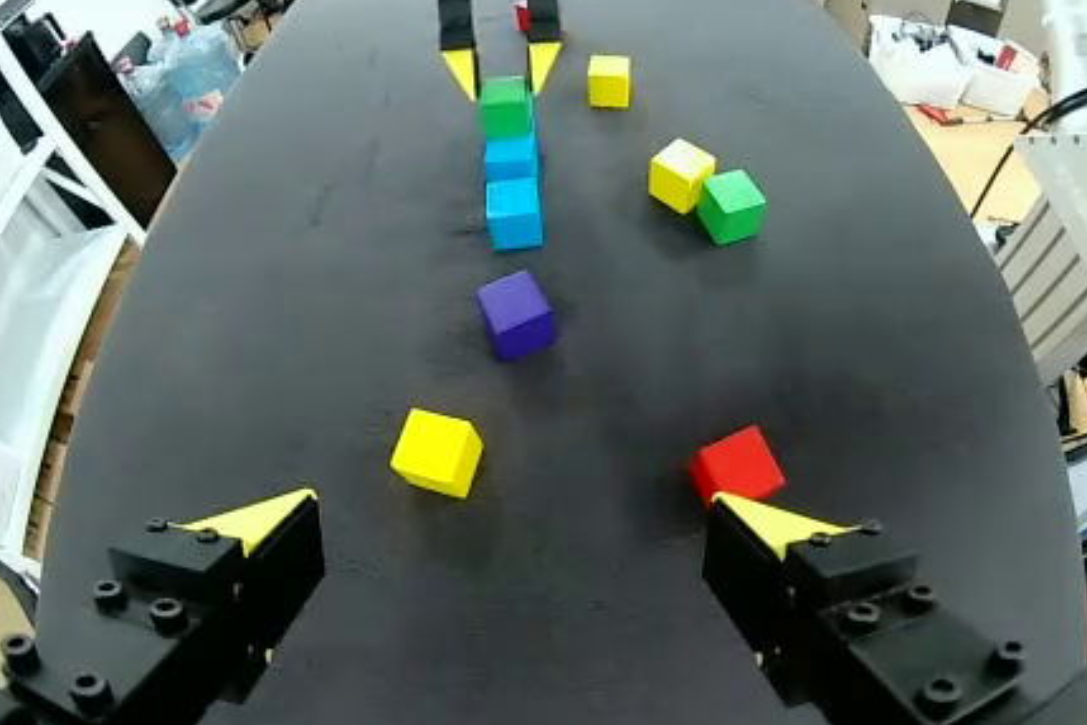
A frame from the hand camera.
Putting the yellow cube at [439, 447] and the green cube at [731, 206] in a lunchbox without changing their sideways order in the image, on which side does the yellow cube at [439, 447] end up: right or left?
left
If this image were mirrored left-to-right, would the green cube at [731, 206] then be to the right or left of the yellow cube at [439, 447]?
left
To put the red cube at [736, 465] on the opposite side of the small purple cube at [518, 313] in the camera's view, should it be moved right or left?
left
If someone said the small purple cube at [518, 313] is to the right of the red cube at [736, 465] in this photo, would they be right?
no
